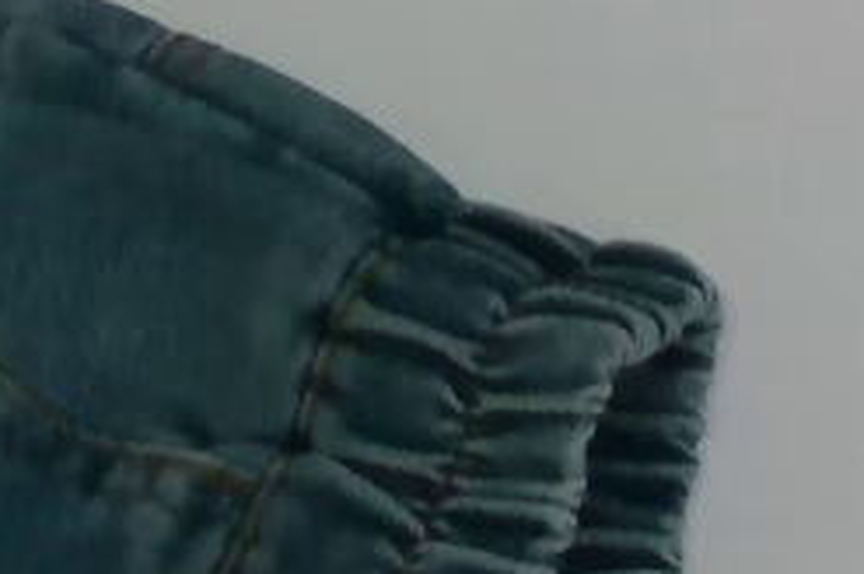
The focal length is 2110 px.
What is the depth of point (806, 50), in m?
0.346
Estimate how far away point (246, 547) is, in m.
0.293
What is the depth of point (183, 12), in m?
0.369
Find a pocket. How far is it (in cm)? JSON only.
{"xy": [117, 264], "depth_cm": 32.7}
